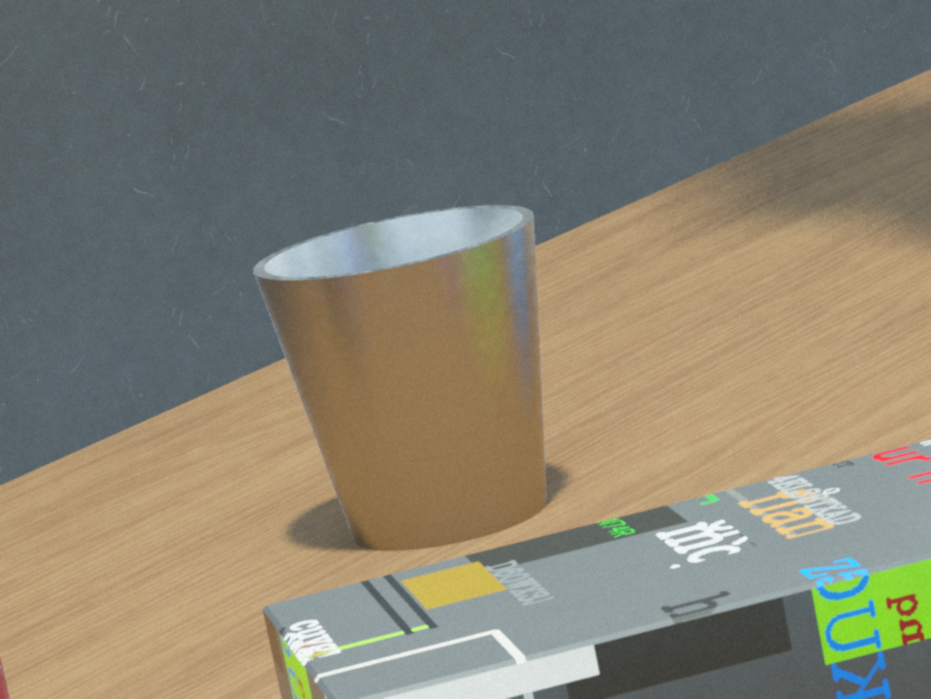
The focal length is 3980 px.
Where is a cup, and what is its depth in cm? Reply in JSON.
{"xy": [419, 370], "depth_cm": 100.7}
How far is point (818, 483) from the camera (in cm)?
72.1
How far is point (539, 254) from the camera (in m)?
1.390
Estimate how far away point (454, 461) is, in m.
1.016
